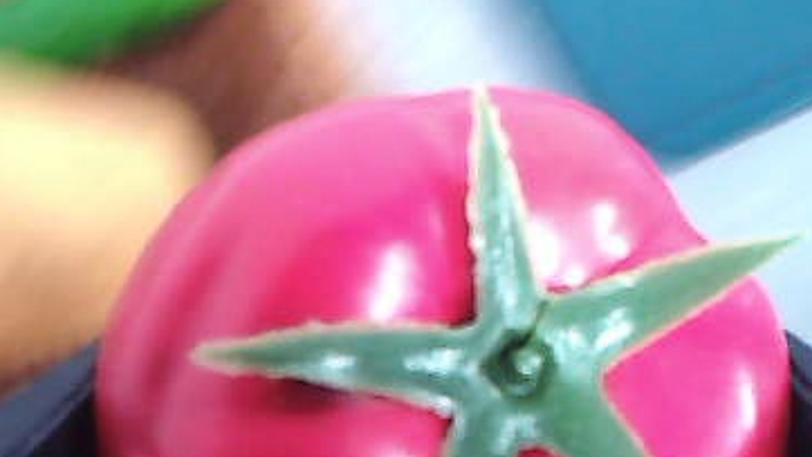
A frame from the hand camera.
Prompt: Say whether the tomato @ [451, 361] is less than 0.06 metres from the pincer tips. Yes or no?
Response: yes

